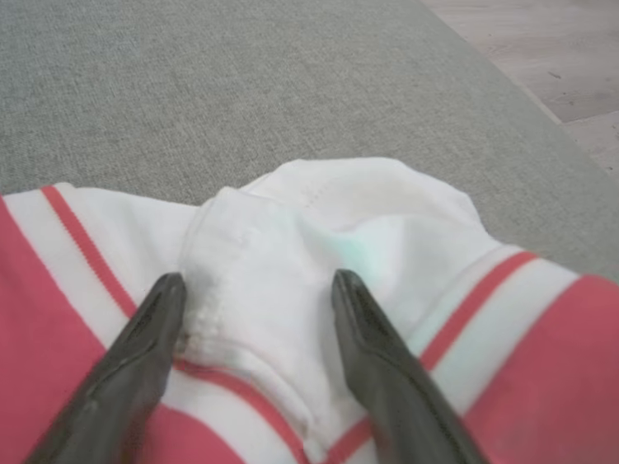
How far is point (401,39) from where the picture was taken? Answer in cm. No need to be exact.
26 centimeters
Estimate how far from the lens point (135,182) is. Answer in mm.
139 millimeters
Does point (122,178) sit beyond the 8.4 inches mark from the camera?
no
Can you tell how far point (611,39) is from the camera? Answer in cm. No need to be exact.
137 centimeters
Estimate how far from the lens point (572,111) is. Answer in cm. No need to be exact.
105 centimeters
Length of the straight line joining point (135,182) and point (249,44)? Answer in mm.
108 millimeters
